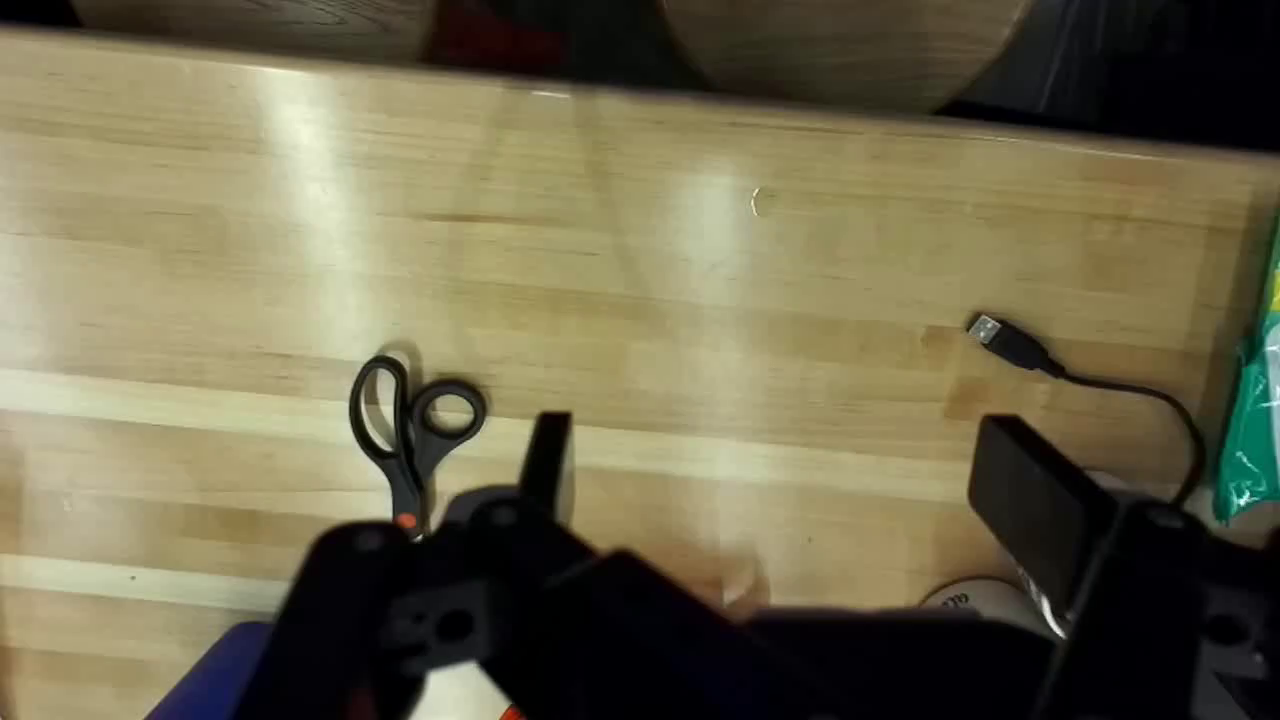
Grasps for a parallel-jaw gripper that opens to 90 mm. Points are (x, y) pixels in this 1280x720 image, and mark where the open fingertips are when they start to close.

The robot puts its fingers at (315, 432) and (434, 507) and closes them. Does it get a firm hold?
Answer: No

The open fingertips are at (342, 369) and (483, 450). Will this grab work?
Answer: Yes

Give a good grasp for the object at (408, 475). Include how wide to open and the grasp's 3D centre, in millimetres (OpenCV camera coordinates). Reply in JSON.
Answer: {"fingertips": [[330, 389], [470, 463]], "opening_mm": 87, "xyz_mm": [-135, 37, 412]}

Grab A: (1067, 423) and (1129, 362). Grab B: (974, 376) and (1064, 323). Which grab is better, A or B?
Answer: B

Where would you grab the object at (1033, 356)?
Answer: [[1002, 377], [1047, 317]]

